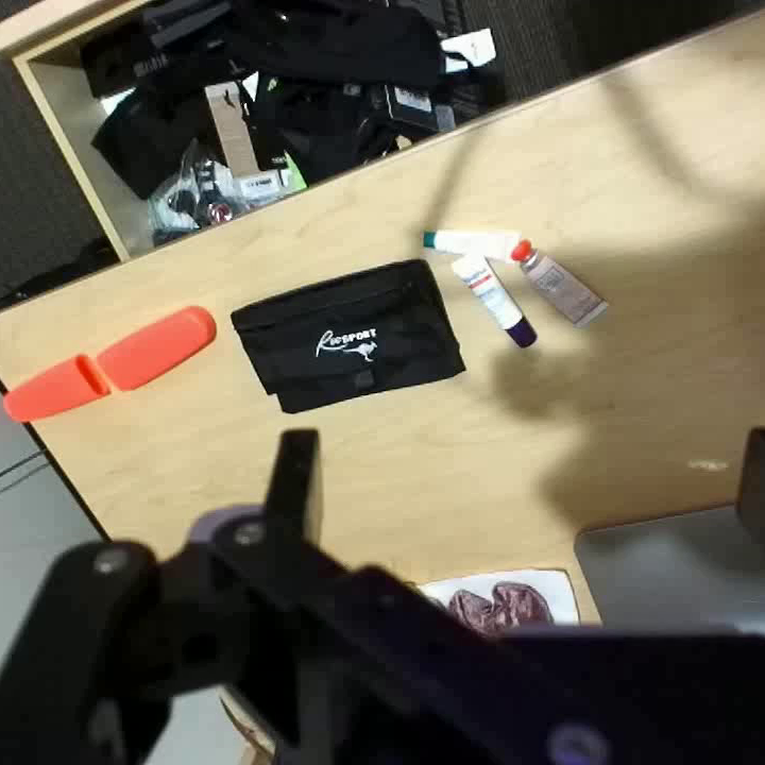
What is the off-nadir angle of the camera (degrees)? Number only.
32
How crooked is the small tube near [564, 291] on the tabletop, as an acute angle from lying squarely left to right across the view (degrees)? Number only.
45
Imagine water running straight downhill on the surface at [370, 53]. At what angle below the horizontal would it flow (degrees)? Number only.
27
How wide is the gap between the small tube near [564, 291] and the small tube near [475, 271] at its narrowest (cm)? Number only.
2
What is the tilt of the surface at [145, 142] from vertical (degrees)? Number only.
82
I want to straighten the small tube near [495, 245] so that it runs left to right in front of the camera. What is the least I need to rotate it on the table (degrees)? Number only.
2
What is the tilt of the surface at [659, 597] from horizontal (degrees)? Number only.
3
